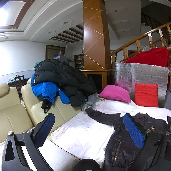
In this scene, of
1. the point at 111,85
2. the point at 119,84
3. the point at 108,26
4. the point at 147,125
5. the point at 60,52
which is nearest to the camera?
the point at 147,125

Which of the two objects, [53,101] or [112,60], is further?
[112,60]

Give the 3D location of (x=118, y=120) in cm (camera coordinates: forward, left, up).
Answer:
(56.0, -26.2, -28.0)

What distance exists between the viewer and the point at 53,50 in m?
4.13

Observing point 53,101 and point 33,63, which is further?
point 33,63

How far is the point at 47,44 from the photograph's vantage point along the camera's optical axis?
3811mm

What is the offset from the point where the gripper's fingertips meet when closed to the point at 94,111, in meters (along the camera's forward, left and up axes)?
(0.691, -0.085, -0.232)

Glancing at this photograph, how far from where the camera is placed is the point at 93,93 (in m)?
0.99

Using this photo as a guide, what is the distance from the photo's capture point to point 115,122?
53.6cm

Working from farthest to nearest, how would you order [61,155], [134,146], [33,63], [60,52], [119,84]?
[60,52] → [33,63] → [119,84] → [61,155] → [134,146]

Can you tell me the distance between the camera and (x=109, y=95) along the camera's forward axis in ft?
3.00

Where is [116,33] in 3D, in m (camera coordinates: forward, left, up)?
(3.321, -1.535, 2.676)

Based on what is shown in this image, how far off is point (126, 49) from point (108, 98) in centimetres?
91.7

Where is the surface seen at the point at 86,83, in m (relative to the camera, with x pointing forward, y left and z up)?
(0.911, -0.012, 0.021)

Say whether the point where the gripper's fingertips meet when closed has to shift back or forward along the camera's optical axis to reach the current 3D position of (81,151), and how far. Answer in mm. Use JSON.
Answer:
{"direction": "forward", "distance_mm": 256}

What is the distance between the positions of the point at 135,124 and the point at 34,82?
30.07 inches

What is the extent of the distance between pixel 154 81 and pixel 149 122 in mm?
786

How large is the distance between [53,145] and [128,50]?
4613mm

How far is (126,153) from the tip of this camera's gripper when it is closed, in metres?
0.42

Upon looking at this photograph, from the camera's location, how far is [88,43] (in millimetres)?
1211

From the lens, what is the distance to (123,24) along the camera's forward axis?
2.51 m

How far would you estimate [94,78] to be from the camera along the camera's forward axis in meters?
1.26

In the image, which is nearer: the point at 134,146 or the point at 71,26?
the point at 134,146

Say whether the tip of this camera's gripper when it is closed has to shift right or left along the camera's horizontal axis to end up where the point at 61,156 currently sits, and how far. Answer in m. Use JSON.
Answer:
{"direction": "left", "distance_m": 0.165}

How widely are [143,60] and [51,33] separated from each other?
143.11 inches

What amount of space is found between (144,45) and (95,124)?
14.806 feet

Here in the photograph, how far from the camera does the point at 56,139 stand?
48.9 centimetres
